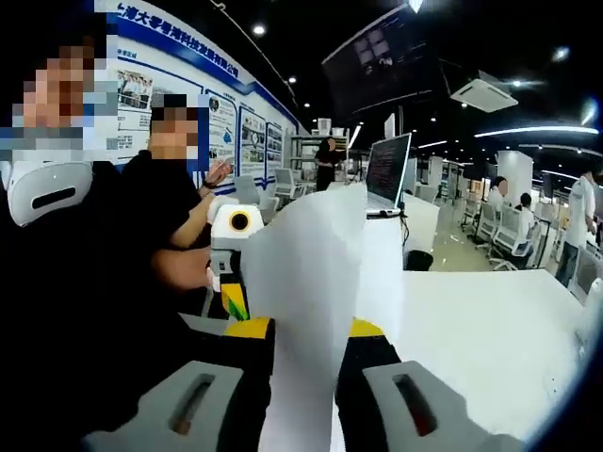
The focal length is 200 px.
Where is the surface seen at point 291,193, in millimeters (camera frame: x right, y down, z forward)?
(-197, -651, 3600)

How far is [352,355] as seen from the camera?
2.77 inches

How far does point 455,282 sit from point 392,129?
3.300 m

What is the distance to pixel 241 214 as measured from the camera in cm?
24.7

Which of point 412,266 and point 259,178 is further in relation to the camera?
point 259,178

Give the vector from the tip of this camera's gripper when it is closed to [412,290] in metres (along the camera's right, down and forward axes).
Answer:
(0.248, 0.090, 0.273)

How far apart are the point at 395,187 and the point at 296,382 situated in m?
0.587

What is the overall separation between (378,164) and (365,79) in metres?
0.348

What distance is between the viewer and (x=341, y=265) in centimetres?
8.2

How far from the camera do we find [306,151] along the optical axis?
5.273 m

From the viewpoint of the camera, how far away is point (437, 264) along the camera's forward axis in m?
2.174

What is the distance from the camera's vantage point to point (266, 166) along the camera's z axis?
345.8 cm

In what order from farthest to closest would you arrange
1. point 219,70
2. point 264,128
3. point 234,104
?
point 264,128 → point 234,104 → point 219,70

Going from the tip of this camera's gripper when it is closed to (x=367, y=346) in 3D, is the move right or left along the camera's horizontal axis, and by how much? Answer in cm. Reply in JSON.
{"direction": "right", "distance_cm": 1.8}

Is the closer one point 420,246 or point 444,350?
point 444,350

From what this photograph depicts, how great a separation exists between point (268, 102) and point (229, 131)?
147.7 centimetres

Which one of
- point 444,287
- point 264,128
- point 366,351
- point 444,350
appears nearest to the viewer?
point 366,351

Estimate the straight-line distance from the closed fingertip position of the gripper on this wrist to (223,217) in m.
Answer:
0.171

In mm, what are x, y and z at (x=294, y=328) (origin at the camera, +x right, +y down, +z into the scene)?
(-4, 49, 89)

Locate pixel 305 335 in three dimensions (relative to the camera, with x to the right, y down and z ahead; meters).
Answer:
(0.002, 0.050, 0.084)

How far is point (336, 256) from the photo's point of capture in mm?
84

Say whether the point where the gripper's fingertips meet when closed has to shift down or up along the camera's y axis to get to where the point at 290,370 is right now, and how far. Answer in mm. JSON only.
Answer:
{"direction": "down", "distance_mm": 21}

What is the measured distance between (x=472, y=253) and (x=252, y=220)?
141.24 inches

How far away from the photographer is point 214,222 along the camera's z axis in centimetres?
23.7

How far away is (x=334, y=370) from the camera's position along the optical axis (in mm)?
69

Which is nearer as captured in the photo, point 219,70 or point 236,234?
point 236,234

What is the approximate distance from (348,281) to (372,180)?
0.757 metres
